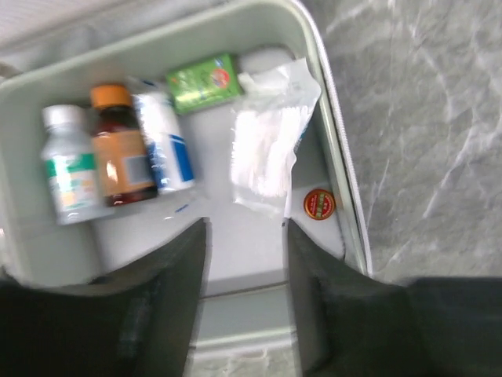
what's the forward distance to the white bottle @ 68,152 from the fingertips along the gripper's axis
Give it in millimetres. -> about 101mm
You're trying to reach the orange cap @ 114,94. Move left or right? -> left
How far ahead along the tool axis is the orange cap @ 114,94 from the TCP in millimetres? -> about 138mm
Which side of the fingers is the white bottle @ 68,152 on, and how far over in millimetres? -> left 151mm
